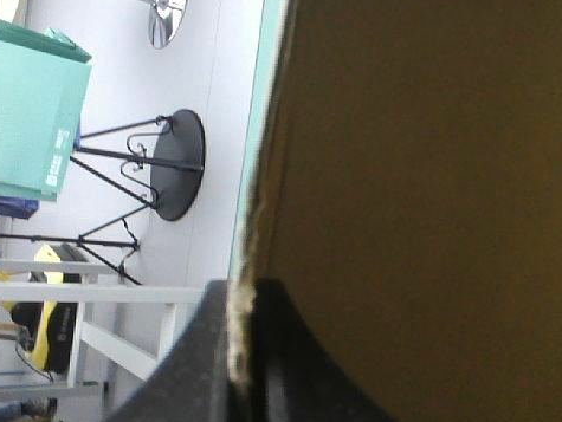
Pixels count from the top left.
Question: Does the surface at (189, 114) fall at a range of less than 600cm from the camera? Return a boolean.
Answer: True

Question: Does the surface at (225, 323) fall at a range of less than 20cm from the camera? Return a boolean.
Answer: True

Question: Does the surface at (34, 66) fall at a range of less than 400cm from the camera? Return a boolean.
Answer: True

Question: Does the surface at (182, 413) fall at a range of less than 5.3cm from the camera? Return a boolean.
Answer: False

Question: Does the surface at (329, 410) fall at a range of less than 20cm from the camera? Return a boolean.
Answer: True

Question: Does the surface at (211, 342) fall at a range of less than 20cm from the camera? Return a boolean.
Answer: True

